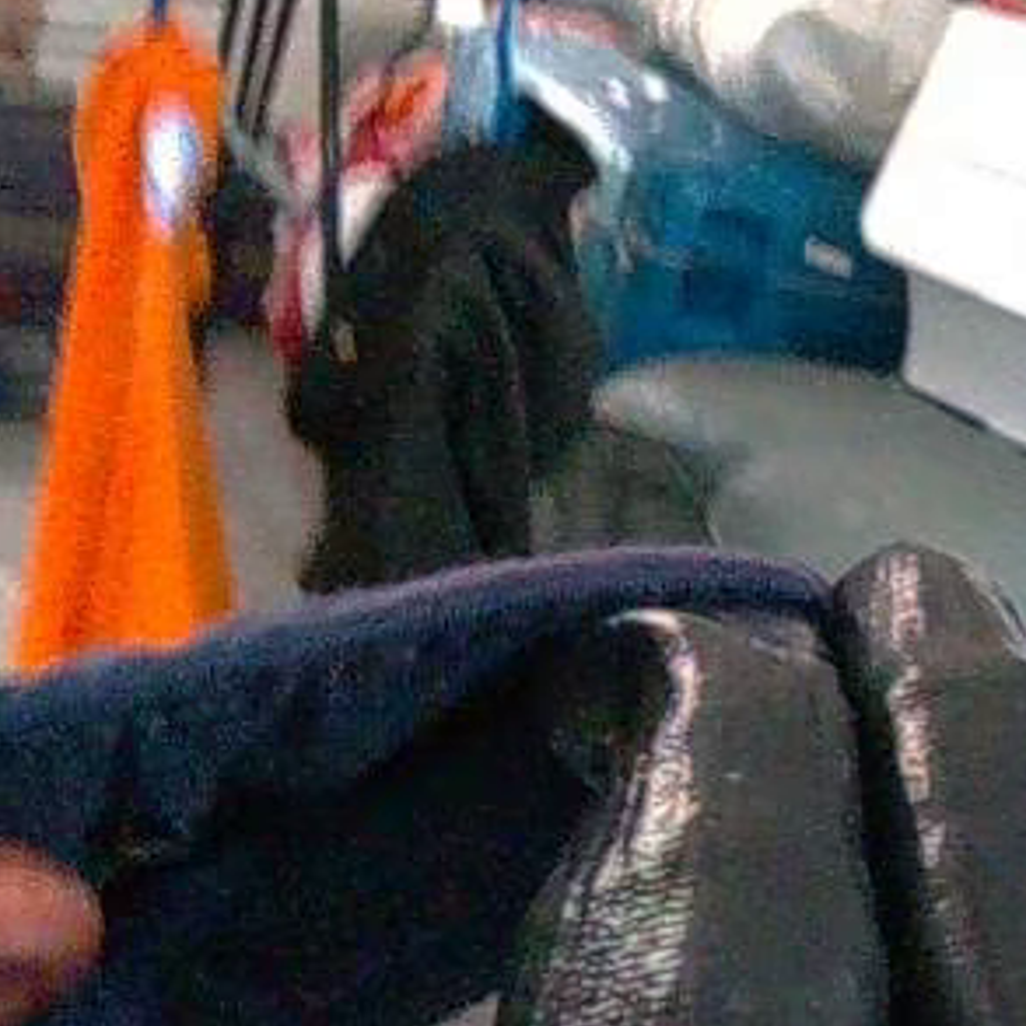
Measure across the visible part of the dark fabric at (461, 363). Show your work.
Actual size ≈ 17.6 cm
Endpoints: (296, 374), (601, 355)
Size in pixels = sqrt((601 - 296)^2 + (374 - 355)^2) = 306 px
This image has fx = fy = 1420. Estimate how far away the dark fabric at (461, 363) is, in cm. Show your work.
Depth = focal length * actual size / size in pixels = 1420 * 17.6 / 306 = 81.7 cm
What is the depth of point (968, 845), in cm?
6.5
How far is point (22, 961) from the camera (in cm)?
13.8
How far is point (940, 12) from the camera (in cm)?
110.1
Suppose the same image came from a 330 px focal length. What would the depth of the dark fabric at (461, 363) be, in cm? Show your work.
Depth = focal length * actual size / size in pixels = 330 * 17.6 / 306 = 19.0 cm
